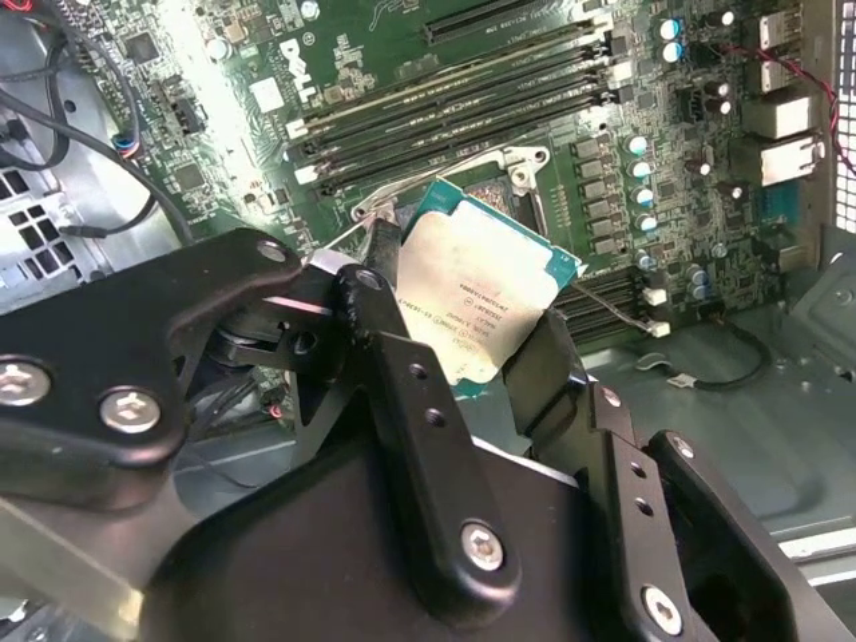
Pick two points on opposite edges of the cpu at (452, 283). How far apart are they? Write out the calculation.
Physical span ≈ 4.2 cm
Opposite edges: (400, 252), (531, 330)
Span in pixels = √((531 − 400)² + (330 − 252)²) = 152 px
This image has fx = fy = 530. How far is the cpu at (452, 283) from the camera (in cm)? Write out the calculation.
Depth = focal length × physical span ÷ span in pixels = 530 × 4.2 ÷ 152 = 14.6 cm
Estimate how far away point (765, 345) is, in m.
0.269
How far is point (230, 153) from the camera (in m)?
0.261
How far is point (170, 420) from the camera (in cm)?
6.2
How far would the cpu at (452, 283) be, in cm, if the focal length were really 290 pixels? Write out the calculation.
Depth = focal length × physical span ÷ span in pixels = 290 × 4.2 ÷ 152 = 8.0 cm
